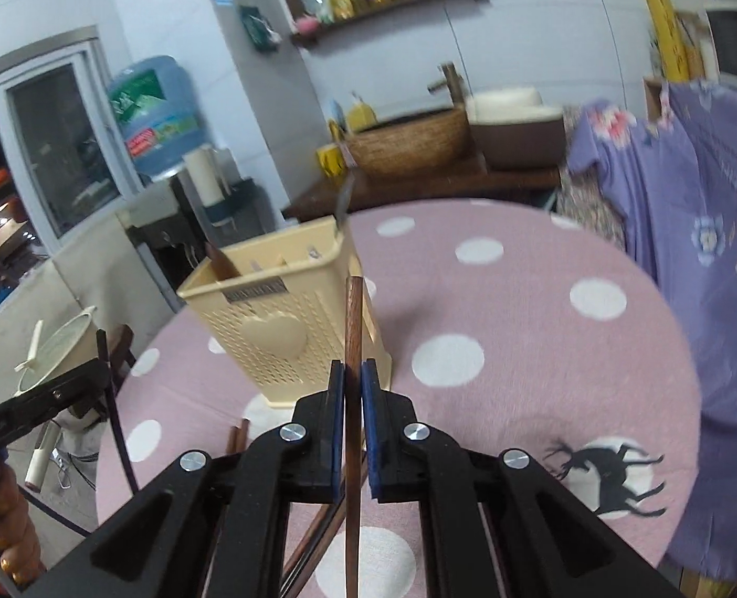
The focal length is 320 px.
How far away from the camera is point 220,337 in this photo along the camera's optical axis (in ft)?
0.836

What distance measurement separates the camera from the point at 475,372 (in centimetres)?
28.0

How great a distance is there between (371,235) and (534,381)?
0.406 m

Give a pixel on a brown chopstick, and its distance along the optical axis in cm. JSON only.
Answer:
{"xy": [353, 327], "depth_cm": 12.6}

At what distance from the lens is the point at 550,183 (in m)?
0.621

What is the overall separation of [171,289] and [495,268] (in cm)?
112.8

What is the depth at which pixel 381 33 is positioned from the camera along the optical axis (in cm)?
86.4

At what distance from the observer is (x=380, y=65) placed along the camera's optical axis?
95.2cm

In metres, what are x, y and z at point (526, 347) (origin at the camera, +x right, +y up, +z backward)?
(0.152, -0.047, -0.282)

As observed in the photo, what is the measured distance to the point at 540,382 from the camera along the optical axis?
0.810 feet

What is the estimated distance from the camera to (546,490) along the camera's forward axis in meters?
0.058

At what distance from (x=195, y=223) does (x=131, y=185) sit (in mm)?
437

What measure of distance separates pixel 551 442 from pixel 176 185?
0.981 meters

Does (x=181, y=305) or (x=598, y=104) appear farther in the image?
(x=181, y=305)

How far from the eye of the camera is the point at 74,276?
716mm

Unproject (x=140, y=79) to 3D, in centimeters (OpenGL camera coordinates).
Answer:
(-66.7, 64.6, -60.5)

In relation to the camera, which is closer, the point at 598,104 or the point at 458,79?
the point at 598,104

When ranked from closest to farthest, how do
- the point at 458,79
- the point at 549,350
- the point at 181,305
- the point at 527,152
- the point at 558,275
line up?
the point at 549,350, the point at 558,275, the point at 527,152, the point at 458,79, the point at 181,305
